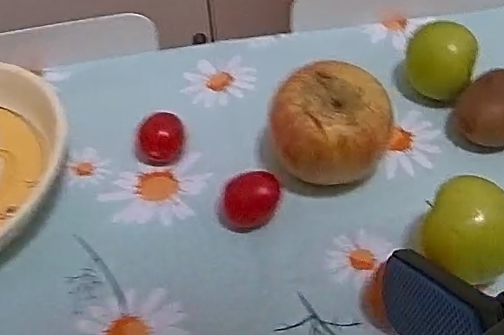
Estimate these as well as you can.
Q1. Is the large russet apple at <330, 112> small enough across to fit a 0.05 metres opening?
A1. nope

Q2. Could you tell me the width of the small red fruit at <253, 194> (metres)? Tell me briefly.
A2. The small red fruit at <253, 194> is roughly 0.032 metres across.

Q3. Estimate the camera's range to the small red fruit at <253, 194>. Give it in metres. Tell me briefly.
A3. The distance between the lens and the small red fruit at <253, 194> is 0.354 metres.

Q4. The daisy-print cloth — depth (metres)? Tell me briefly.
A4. The daisy-print cloth lies at roughly 0.332 metres from the camera.

